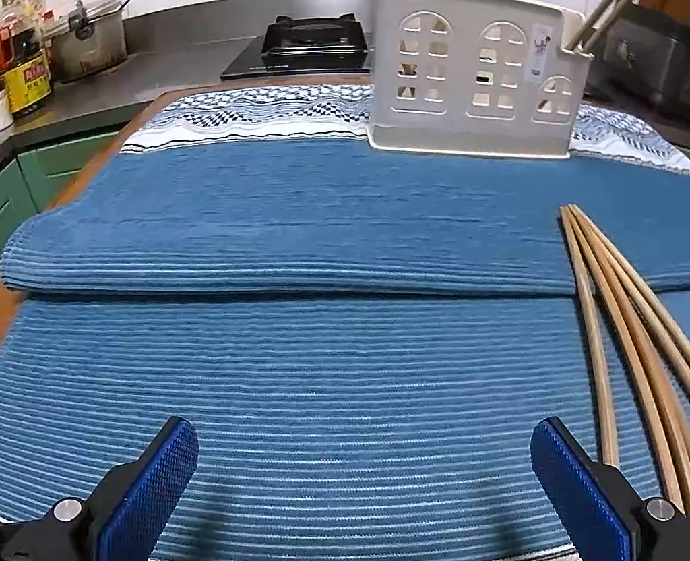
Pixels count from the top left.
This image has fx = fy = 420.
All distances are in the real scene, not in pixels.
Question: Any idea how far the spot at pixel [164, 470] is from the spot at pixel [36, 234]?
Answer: 22.4 centimeters

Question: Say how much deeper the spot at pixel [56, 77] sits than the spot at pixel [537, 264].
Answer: 55.5 centimeters

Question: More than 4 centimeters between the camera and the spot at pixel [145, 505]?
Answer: yes

